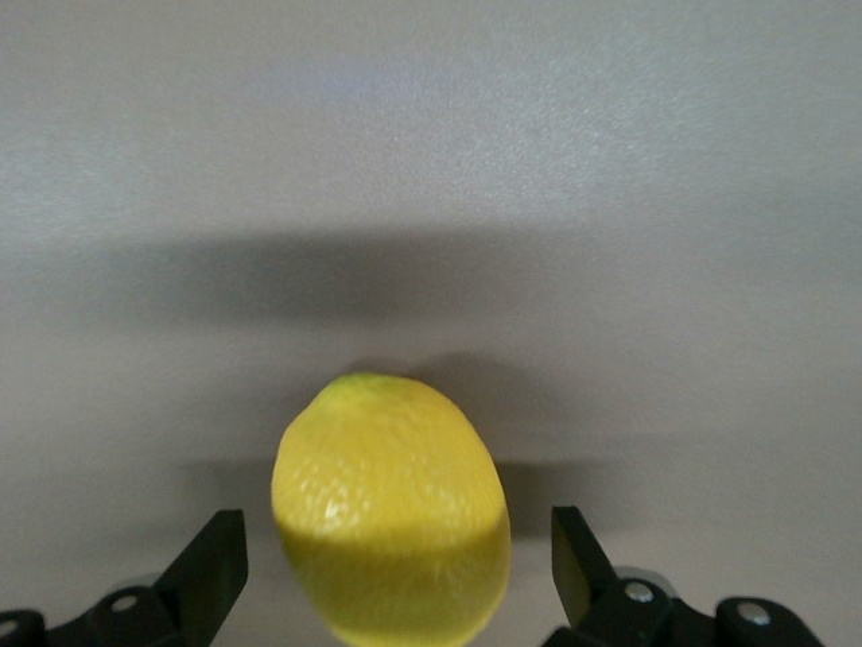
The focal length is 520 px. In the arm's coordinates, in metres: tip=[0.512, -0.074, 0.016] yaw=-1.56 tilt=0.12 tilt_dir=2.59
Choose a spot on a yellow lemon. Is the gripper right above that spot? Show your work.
Yellow lemon: at (391, 510)
Where the gripper would land: (399, 515)
Gap right in the picture ≈ 0.002 m
Gap up in the picture ≈ 0.020 m
Picture right, in the arm's axes = (cos(yaw), sin(yaw)) = (cos(-1.56), sin(-1.56)) = (0.011, -1.000)
Picture up, in the arm's axes = (-sin(yaw), cos(yaw)) = (1.000, 0.011)
Move = gap right × picture right + gap up × picture up = 0.002 × (0.011, -1.000) + 0.020 × (1.000, 0.011) = (0.020, -0.002) m
Goal = tip + move = (0.512, -0.074) + (0.020, -0.002) = (0.532, -0.076) m
Distance to move = √(0.020² + (-0.002)²) = 0.02010 m
Lined up (within 0.02 m)? 0.02010 ≥ 0.02, so no
